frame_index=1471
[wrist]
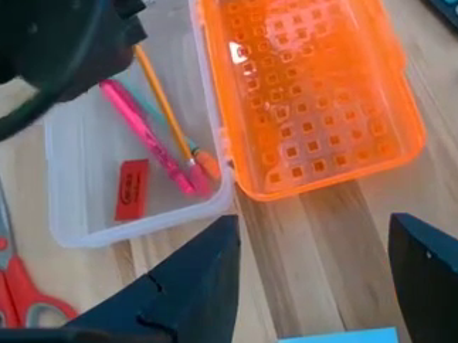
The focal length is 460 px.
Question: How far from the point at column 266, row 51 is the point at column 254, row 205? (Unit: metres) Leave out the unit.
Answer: 0.131

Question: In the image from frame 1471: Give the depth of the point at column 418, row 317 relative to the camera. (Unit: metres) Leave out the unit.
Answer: 0.086

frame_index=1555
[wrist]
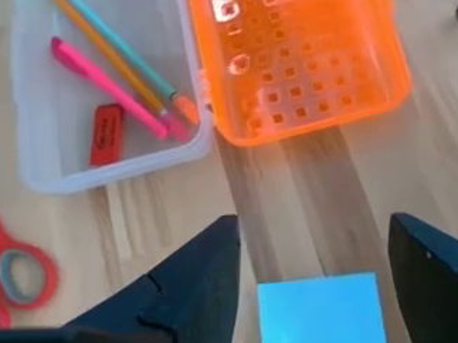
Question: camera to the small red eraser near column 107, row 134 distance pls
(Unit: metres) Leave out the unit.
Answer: 0.350

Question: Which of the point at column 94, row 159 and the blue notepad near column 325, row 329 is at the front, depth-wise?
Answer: blue notepad near column 325, row 329

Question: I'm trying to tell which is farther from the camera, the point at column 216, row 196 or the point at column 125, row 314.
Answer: point at column 216, row 196

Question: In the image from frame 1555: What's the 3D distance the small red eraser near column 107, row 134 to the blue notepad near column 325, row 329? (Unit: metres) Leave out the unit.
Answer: 0.207

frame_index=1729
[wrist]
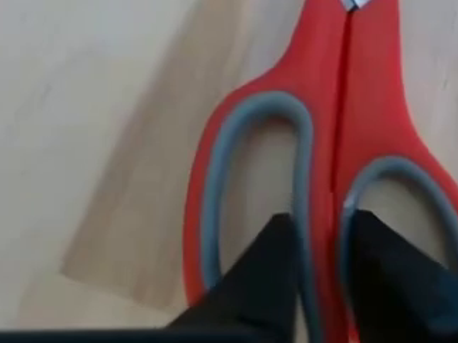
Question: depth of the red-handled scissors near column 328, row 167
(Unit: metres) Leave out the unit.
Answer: 0.094

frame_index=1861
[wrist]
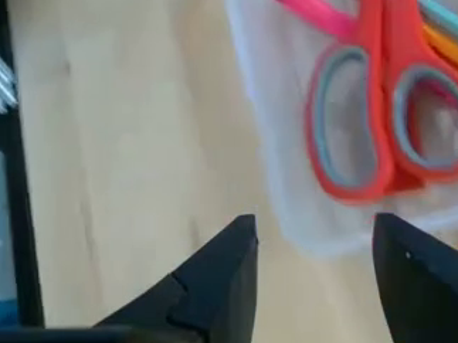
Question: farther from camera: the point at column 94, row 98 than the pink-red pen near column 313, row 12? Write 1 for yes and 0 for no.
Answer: 1

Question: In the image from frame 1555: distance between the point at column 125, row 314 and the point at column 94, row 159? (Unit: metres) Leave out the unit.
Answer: 0.296

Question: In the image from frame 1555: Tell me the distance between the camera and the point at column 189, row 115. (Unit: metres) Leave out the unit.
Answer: 0.339

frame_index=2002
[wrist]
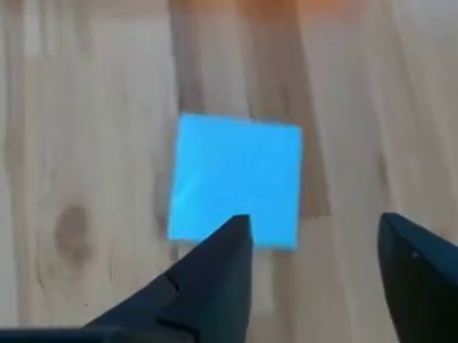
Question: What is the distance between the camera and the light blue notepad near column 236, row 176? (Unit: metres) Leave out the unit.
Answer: 0.280

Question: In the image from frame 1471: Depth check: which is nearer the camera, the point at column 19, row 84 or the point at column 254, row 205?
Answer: point at column 254, row 205

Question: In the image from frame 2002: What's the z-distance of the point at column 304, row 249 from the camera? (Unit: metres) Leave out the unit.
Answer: 0.282

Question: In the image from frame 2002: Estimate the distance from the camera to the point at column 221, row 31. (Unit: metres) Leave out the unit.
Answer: 0.301

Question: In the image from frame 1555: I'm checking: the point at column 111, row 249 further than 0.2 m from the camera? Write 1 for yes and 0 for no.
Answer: 1

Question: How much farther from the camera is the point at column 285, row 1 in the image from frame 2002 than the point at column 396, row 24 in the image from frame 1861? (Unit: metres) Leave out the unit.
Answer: 0.131

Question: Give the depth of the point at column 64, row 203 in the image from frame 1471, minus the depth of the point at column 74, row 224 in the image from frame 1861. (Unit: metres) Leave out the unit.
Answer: 0.062

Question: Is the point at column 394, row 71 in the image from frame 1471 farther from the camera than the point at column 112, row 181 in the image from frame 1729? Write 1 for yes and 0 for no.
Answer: 1

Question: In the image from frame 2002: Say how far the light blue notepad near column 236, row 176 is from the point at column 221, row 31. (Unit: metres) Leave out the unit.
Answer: 0.098

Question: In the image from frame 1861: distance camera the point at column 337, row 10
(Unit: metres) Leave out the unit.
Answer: 0.216

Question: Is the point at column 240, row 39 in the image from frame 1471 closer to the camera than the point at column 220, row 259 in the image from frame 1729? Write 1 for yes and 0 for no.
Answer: 0

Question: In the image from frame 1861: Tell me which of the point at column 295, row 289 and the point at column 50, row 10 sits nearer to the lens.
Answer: point at column 295, row 289

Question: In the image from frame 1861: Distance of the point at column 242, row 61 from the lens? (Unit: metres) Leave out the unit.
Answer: 0.245

